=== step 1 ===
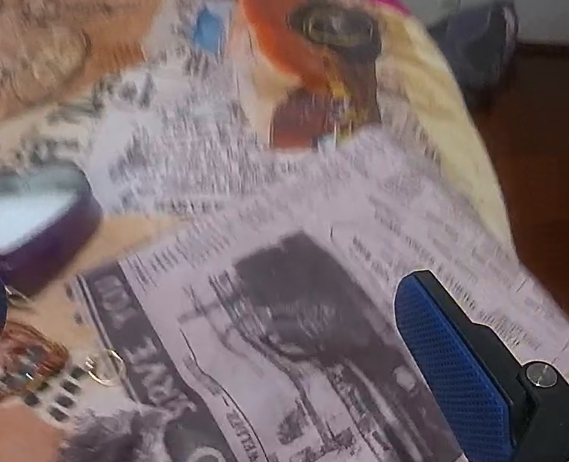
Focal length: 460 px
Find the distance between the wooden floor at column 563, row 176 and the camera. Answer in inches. 51.1 in
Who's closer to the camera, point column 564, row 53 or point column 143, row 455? point column 143, row 455
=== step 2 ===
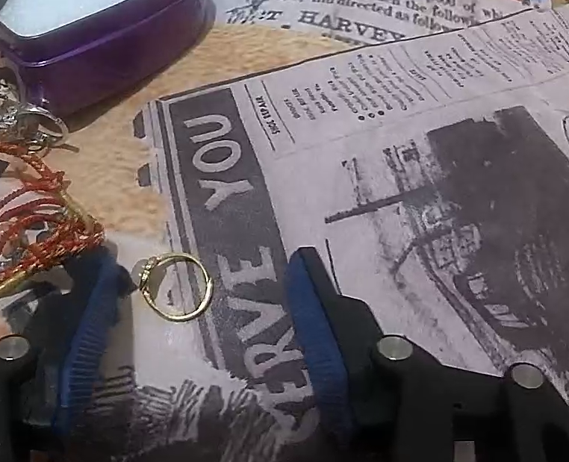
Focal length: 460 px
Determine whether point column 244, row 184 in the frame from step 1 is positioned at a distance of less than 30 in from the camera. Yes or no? yes
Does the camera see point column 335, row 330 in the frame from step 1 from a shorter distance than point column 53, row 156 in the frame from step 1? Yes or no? yes
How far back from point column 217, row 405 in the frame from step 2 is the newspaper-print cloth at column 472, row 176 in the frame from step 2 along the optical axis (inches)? 1.7 in
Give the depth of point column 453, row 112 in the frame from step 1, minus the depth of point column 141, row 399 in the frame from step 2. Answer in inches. 18.8 in
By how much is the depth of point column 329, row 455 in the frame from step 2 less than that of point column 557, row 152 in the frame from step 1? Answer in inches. 50.5 in
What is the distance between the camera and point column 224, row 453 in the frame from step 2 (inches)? 3.5 in
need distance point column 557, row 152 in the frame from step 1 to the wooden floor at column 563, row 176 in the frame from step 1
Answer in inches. 4.7 in
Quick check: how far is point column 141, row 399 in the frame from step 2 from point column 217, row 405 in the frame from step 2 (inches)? 0.7 in
